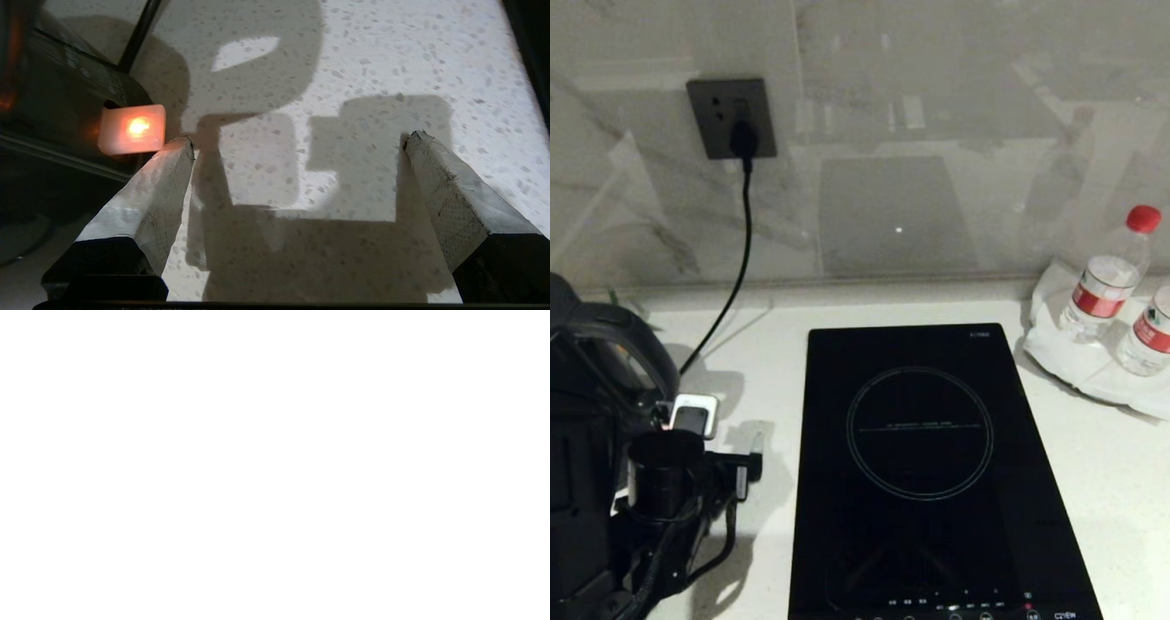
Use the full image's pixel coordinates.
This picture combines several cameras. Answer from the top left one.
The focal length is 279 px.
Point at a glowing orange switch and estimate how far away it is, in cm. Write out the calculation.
Position in the image: (133, 128)
Opposite edges: (130, 106), (133, 153)
Span in pixels = √((133 − 130)² + (153 − 106)²) = 47 px
Actual span ≈ 1.8 cm
Distance from the camera = focal length × actual span / span in pixels = 279 × 1.8 / 47 = 10.7 cm
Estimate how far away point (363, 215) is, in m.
0.13
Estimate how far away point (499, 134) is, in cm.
12.6
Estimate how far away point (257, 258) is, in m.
0.13
